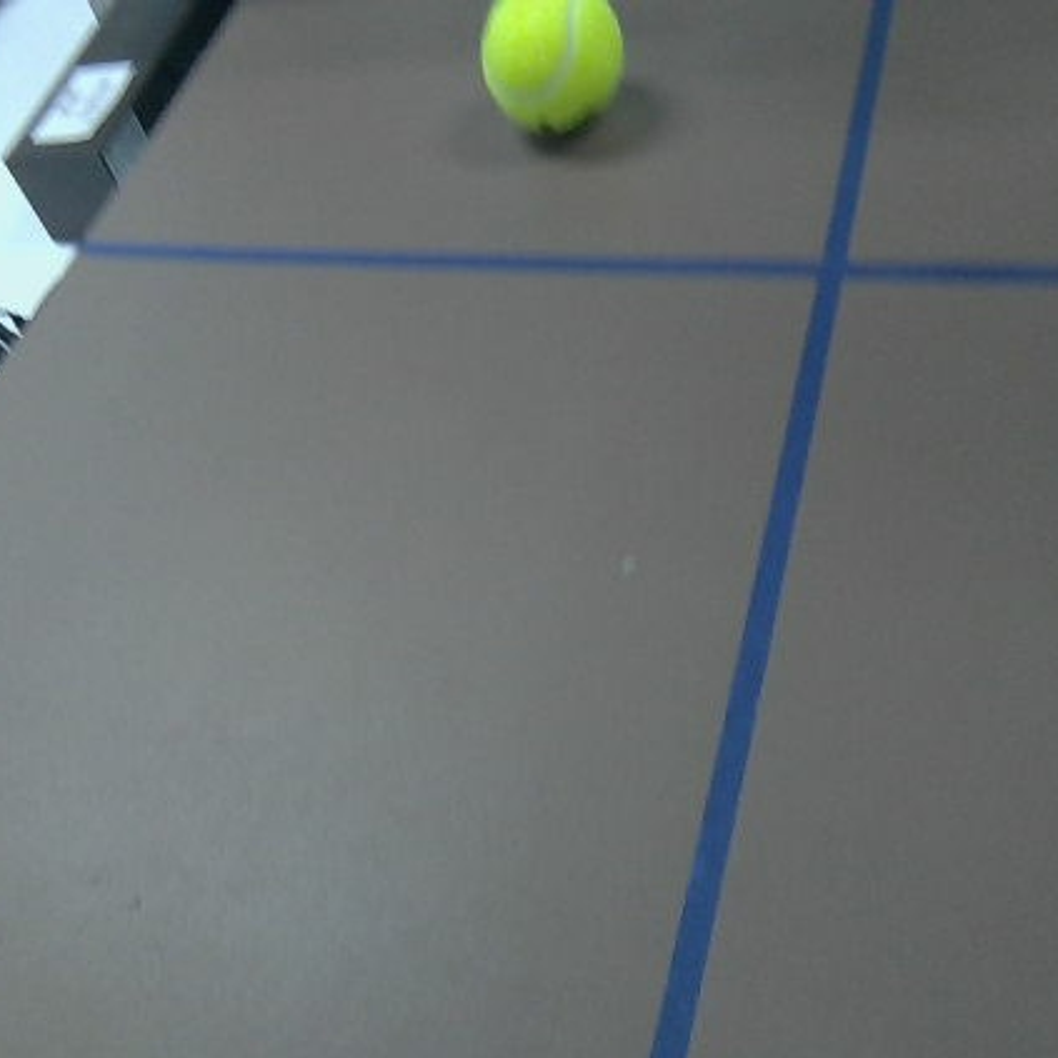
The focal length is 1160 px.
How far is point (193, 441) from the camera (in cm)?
53.3
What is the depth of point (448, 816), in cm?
39.4
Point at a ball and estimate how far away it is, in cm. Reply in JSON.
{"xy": [551, 51], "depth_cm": 54.7}
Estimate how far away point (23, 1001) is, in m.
0.391
